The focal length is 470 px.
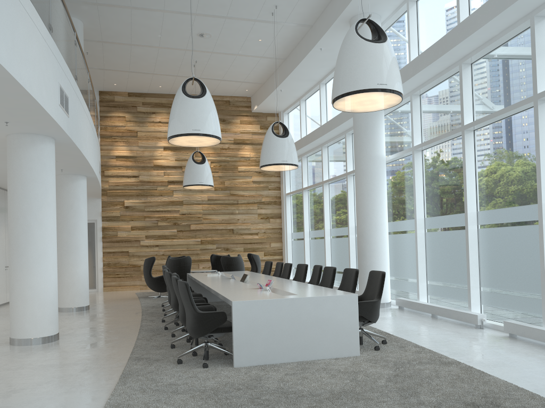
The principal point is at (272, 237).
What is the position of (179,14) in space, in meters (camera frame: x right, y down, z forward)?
(-2.12, -5.08, 10.76)

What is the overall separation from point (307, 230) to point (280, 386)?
11000 mm

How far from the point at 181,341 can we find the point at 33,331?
7.20 ft

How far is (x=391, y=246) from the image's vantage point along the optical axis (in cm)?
1045

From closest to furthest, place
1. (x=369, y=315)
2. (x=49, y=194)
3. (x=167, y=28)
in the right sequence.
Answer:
(x=369, y=315), (x=49, y=194), (x=167, y=28)

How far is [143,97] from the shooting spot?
1605 centimetres

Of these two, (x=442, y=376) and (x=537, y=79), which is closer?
(x=442, y=376)

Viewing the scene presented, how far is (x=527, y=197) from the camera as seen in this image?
21.4ft

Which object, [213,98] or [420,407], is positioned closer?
[420,407]

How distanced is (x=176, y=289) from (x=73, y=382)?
1733 millimetres

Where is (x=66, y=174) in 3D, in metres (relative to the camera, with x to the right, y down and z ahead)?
(-4.61, -1.40, 10.58)

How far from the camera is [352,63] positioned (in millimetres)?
5558

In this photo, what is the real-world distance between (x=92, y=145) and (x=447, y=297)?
7825mm

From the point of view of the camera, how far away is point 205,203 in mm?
16419

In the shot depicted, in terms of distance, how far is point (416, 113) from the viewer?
9207 mm

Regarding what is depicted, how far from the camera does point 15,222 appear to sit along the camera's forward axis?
688 centimetres

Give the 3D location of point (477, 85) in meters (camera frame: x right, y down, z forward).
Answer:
(3.27, -2.42, 7.53)

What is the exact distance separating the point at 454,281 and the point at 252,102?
1089cm

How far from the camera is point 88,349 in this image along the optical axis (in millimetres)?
6452

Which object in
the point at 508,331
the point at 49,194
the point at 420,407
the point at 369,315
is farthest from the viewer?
the point at 49,194

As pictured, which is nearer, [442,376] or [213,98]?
[442,376]

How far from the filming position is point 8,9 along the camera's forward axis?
4.62 metres

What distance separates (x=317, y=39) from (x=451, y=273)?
6.44 m
